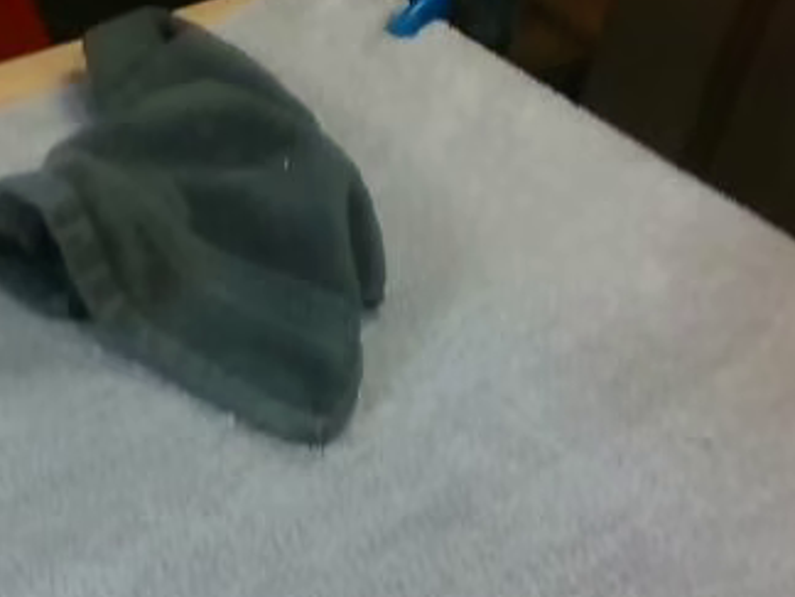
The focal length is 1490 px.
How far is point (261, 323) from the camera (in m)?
0.548
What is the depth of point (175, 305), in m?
0.558
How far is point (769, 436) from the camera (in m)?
0.606
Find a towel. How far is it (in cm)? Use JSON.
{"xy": [204, 251], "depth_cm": 56.5}
